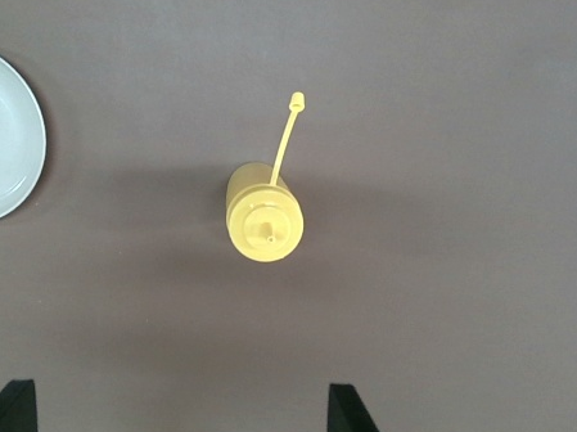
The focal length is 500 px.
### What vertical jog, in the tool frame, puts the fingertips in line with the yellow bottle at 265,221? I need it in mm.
26 mm up

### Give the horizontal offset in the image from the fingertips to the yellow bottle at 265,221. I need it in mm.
50 mm right

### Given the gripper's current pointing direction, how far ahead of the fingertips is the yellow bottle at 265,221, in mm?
240 mm

